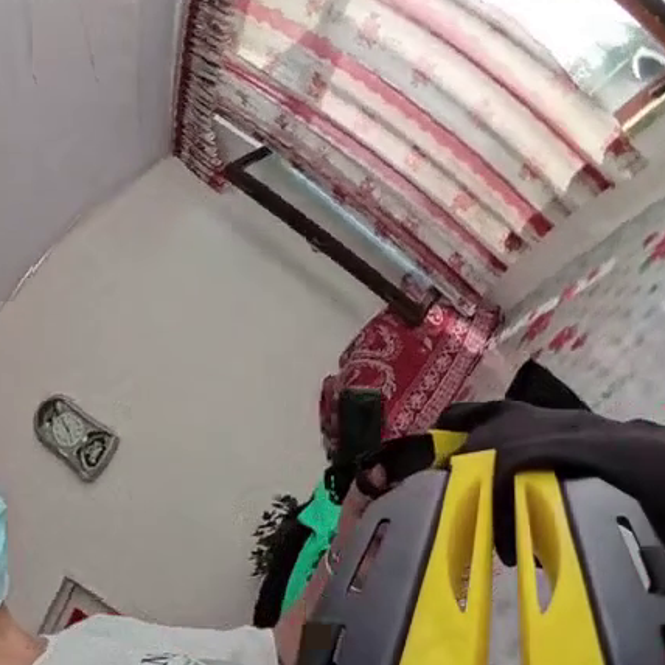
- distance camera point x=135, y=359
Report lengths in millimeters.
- 2801 mm
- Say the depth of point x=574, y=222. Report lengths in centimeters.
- 200.0 cm
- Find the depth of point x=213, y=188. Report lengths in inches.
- 134.7 in
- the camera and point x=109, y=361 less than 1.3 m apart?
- no
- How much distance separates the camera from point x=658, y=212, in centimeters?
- 163.0 cm
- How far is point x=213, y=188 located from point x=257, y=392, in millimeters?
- 1651 mm
